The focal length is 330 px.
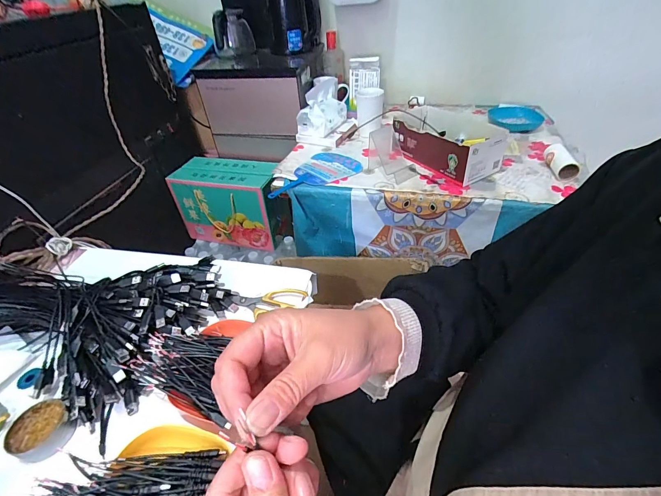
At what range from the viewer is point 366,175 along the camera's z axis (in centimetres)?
80.6

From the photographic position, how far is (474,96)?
114.2 cm

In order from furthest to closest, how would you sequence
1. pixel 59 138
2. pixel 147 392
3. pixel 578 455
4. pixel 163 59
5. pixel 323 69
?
pixel 323 69
pixel 163 59
pixel 59 138
pixel 147 392
pixel 578 455

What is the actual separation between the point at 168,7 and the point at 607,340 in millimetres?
1326

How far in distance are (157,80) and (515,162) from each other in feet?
3.167

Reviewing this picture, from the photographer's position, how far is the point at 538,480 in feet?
0.638

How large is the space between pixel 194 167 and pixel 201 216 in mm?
153

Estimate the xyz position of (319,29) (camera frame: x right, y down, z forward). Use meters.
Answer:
(-0.034, -0.675, 1.018)

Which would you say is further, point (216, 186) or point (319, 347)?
point (216, 186)

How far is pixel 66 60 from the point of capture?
2.294ft

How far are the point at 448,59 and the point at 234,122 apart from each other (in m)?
0.647

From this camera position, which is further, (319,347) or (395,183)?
(395,183)

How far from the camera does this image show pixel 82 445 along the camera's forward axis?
396mm

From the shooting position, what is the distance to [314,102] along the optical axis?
35.94 inches

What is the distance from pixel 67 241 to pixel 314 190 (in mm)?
526

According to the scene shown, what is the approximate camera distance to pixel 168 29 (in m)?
1.037

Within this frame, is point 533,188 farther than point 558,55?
No

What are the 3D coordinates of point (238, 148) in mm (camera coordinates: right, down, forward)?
(-301, -326, 1079)

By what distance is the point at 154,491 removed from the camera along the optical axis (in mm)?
328

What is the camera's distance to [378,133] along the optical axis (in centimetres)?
79.2

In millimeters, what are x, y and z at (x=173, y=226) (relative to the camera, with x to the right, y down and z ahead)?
(-500, -68, 1048)

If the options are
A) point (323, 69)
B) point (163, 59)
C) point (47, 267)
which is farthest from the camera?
point (323, 69)

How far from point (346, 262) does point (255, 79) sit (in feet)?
1.830
